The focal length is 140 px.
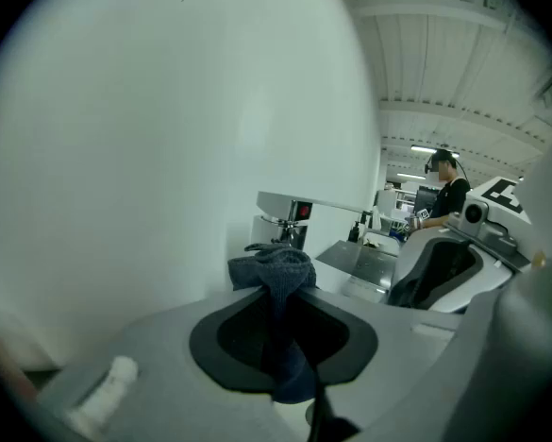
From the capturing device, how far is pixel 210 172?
0.447ft

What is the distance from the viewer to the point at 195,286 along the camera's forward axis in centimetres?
14.9

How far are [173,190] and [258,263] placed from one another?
3.94 inches

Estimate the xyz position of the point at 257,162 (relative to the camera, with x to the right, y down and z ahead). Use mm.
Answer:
(-25, -78, 181)

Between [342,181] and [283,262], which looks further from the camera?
[342,181]

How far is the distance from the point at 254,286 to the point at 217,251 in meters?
0.08

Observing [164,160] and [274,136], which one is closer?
[164,160]

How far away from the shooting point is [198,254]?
146 mm

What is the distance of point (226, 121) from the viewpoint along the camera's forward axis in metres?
0.13

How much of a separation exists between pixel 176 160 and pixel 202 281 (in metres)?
0.14

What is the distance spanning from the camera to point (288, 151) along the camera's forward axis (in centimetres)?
22.5

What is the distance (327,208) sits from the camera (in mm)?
434

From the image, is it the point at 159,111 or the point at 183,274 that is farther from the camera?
the point at 183,274

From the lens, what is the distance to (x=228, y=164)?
5.91 inches

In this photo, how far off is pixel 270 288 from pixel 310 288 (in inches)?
1.18

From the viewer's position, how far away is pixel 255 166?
0.592 feet

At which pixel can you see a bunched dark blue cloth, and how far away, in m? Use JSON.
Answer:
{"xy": [273, 267], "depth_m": 0.098}

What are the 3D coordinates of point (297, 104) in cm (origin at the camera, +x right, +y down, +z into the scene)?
(3.9, -21.0, 21.2)
